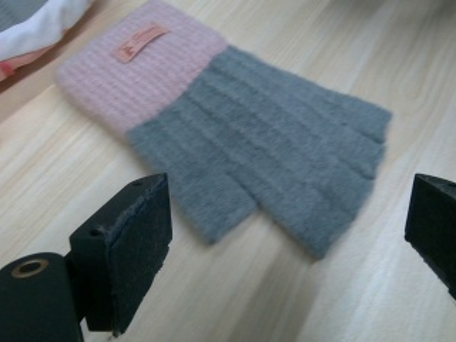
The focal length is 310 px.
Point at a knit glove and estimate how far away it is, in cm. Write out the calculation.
Pixel: (261, 140)
Opposite edges: (65, 63), (359, 206)
Span in the image = sqrt((359 - 65)^2 + (206 - 63)^2) = 327 px
Actual span: about 17.1 cm
Depth = focal length * actual span / span in the image = 310 * 17.1 / 327 = 16.2 cm
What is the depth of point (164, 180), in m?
0.090
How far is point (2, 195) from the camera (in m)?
0.134
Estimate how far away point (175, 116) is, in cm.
16.1
